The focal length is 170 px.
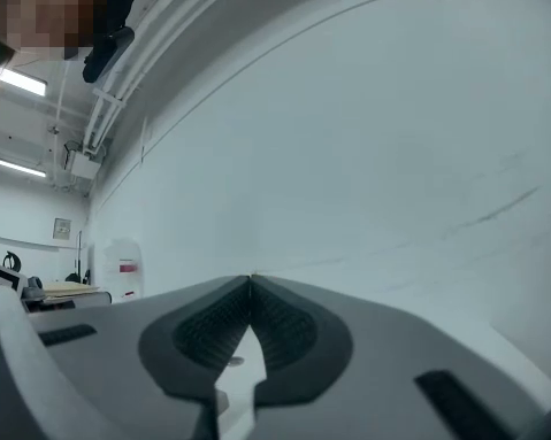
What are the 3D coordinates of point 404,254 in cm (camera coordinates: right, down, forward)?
(33.0, 9.7, 40.6)

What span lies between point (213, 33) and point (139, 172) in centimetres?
150.5

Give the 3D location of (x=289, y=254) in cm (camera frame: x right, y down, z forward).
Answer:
(4.4, 10.9, 55.3)

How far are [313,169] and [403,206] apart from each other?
0.911 feet

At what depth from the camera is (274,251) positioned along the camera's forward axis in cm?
57.9

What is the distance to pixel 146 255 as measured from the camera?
1.01m

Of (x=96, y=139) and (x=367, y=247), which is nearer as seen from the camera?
(x=367, y=247)

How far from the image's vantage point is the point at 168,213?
906 mm

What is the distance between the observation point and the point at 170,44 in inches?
28.42

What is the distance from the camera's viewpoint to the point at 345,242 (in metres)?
0.48

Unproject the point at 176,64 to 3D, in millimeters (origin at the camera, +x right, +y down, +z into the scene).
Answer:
(-1040, -1667, 1224)

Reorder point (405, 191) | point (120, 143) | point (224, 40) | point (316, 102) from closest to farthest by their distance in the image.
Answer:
point (405, 191)
point (316, 102)
point (224, 40)
point (120, 143)

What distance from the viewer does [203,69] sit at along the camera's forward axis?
0.95 m

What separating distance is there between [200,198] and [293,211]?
18.72 inches

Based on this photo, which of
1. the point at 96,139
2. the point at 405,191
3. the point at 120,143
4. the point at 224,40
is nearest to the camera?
the point at 405,191

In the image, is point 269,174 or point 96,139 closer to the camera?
point 269,174

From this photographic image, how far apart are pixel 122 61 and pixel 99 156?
2.06m

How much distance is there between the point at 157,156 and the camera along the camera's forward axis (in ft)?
3.54

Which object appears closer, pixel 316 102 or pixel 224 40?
pixel 316 102

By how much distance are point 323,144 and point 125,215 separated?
1.78 meters

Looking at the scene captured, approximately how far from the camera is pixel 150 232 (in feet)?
3.31

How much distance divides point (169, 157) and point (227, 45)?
37.77 inches

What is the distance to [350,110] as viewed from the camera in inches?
18.86
